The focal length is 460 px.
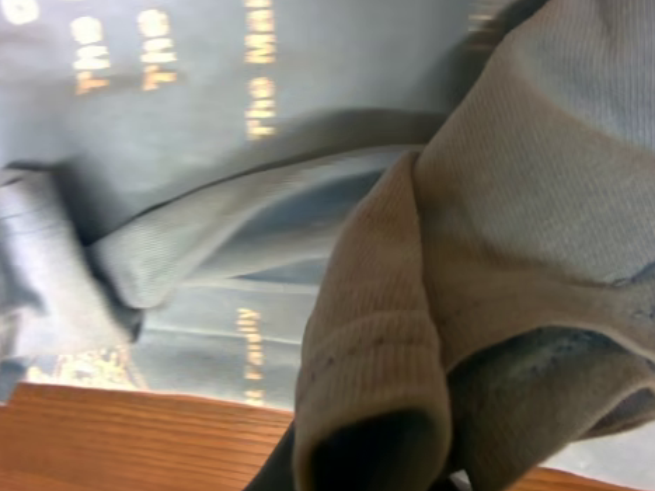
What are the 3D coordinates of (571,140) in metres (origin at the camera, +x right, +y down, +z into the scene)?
(0.052, -0.022, 0.094)

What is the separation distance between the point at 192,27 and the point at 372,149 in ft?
0.20

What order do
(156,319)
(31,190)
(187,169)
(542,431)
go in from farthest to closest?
(156,319), (187,169), (31,190), (542,431)

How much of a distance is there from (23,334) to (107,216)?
1.94 inches

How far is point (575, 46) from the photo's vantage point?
9.6 centimetres

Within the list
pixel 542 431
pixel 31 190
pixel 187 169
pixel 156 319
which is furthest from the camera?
pixel 156 319

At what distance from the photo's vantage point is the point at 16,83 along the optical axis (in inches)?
5.52

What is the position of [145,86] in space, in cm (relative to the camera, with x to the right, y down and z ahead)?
(-5.5, -4.8, 14.1)

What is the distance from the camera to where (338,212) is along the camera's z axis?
0.490 feet

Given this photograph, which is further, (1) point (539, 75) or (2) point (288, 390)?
(2) point (288, 390)

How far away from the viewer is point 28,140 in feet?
0.47

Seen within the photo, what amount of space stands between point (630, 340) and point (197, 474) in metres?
0.23

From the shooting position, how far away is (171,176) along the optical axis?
0.498 ft

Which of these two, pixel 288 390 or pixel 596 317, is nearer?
pixel 596 317

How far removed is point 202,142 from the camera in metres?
0.15

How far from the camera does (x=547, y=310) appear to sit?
0.09 m

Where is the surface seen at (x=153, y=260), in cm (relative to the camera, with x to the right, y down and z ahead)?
(-5.5, 0.5, 14.7)

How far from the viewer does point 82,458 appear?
25.3 cm

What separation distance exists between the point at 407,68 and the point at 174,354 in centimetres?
14.6

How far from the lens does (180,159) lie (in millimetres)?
150

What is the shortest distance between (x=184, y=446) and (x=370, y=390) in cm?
20.0

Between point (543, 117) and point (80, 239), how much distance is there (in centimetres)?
14.2

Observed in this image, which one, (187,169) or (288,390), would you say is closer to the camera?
(187,169)
